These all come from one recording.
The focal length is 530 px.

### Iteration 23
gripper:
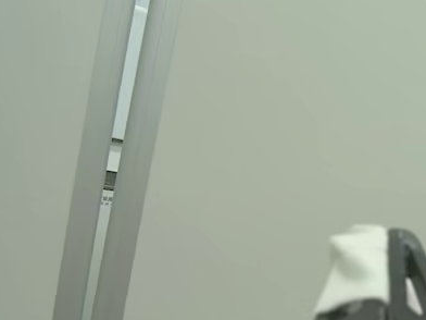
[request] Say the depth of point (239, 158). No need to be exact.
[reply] About 80 cm

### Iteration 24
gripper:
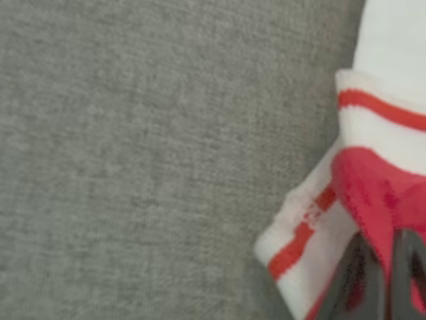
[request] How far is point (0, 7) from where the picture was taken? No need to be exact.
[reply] About 12 cm
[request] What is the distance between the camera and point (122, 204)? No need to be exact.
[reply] About 11 cm
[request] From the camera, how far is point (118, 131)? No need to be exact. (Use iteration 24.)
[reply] About 12 cm
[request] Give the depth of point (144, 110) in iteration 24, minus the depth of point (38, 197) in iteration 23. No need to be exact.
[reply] -59 cm
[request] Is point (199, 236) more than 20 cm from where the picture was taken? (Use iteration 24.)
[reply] Nope
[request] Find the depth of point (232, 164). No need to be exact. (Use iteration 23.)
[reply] About 79 cm
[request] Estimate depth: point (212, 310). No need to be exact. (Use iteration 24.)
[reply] About 10 cm
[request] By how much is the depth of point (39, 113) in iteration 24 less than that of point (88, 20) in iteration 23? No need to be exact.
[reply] 61 cm
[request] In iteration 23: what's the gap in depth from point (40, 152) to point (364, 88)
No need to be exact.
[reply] About 16 cm
